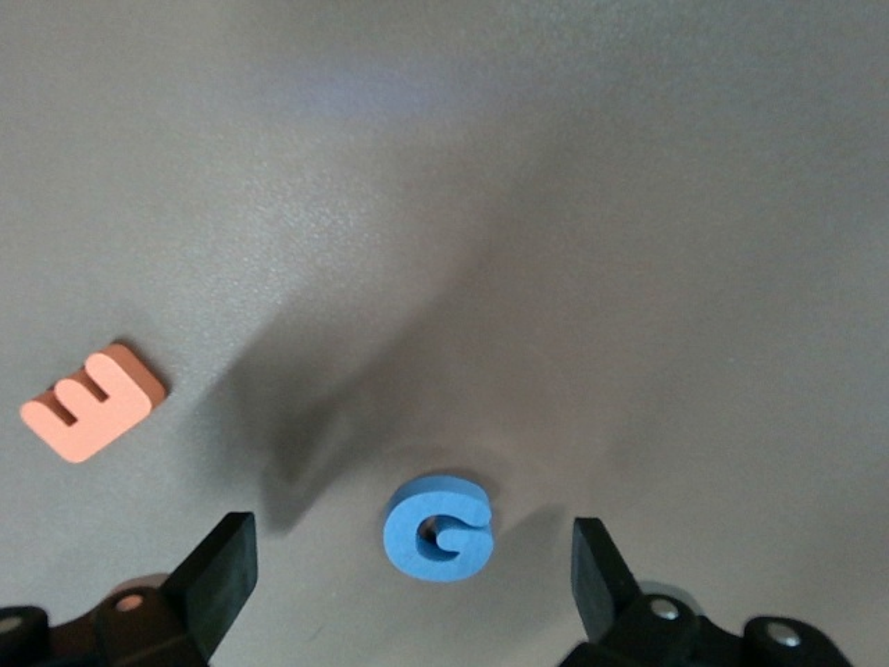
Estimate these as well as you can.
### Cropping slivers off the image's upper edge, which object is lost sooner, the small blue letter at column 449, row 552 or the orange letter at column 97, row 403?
the orange letter

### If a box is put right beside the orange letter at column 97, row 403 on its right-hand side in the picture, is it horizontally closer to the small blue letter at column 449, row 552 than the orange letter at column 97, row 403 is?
yes

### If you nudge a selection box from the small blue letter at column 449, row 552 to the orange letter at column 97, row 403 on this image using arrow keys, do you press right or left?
left

